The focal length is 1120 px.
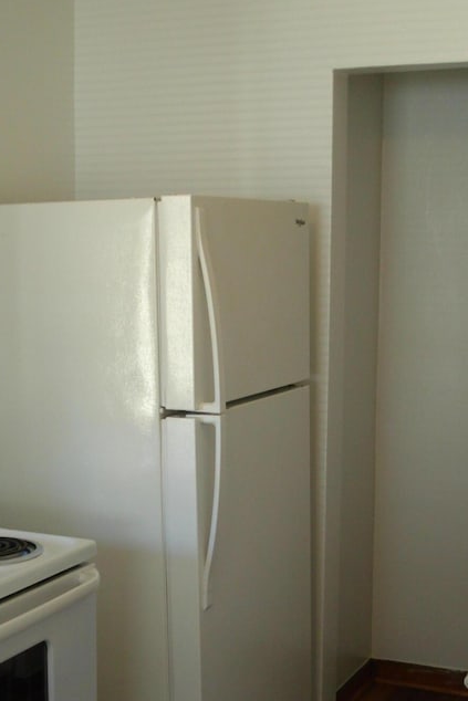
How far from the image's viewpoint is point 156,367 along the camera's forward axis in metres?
2.61

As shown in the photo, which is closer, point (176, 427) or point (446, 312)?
point (176, 427)

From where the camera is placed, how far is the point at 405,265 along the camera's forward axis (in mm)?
3856

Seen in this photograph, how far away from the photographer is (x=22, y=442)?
275 cm

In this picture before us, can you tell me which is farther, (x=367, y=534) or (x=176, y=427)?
(x=367, y=534)

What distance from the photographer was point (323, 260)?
10.6 feet

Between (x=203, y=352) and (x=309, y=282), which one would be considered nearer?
(x=203, y=352)

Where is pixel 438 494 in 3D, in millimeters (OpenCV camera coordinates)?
(710, 501, 3857)

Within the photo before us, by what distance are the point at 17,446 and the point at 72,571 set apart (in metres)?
0.52

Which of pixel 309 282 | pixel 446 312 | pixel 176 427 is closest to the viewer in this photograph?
pixel 176 427

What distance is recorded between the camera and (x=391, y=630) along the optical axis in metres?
3.95

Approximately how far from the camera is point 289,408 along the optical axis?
306cm

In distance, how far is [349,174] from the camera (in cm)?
355

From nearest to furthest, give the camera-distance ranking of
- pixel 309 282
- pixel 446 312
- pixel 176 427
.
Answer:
pixel 176 427 < pixel 309 282 < pixel 446 312

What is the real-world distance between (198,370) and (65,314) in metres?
0.35

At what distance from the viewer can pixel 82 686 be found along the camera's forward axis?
2.35 metres

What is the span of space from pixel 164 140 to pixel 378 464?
137 cm

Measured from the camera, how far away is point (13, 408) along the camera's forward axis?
2747mm

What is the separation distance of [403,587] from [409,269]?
1.12m

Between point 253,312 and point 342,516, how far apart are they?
1103 millimetres

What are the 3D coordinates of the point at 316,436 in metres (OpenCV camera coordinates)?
(0.24, 0.25, 3.27)

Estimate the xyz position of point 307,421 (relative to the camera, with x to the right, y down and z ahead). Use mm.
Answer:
(208, 203, 3180)

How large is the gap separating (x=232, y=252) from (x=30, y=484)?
2.48 ft
